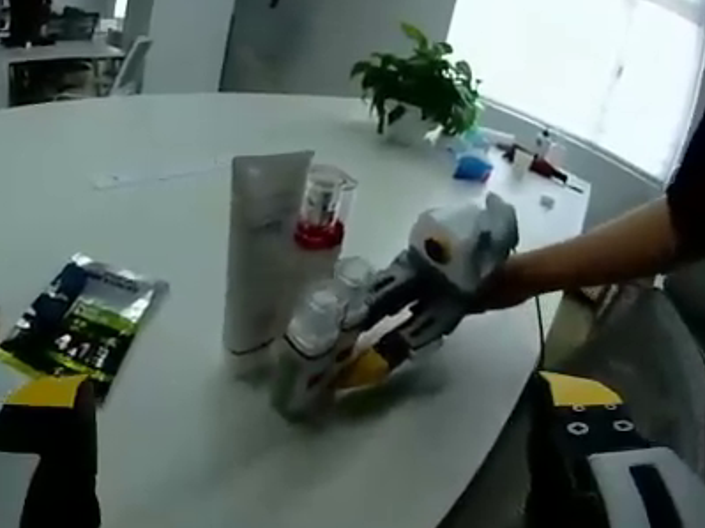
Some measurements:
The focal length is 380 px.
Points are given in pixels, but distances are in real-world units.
distance from point (x=430, y=198) to point (x=195, y=82) is roughly 2.8 m
distance from point (x=64, y=76) to point (x=106, y=105) is roughly 2.6 m
distance from point (x=43, y=18) to point (x=398, y=52) is roughly 3.6 m
The estimated depth of point (x=64, y=76) from the camera is 2.2 m.
Looking through the camera, point (x=106, y=105) is about 0.8 m away.
The range from the camera to point (x=195, y=82) is 2.7 m.
